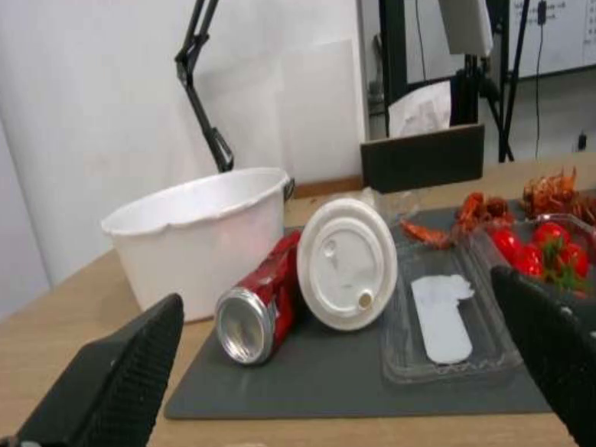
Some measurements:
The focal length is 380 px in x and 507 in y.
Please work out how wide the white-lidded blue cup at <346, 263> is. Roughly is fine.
9 centimetres
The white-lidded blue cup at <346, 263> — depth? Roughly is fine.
33 centimetres
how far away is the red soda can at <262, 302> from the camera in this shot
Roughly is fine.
31 centimetres
